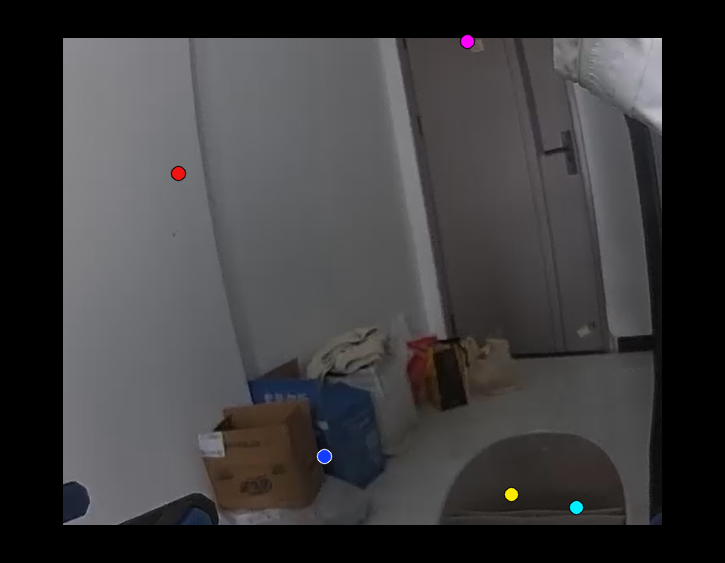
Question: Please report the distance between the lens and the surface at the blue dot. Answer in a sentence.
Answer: The estimated depth of the surface at the blue dot from the camera is 1.39 m.

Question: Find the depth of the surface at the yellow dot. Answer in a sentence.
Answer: Measured from the camera, the surface at the yellow dot is 0.29 m away.

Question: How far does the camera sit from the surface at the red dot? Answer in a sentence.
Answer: From the lens, the surface at the red dot is about 1.37 m away.

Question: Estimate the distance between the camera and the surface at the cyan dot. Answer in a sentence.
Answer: The estimated depth of the surface at the cyan dot from the camera is 0.27 m.

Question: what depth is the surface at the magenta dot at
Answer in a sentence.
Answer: The surface at the magenta dot is at a depth of 2.45 m.

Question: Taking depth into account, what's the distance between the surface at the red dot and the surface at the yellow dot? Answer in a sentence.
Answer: Measured point to point, the surface at the red dot and the surface at the yellow dot are 1.31 m apart.

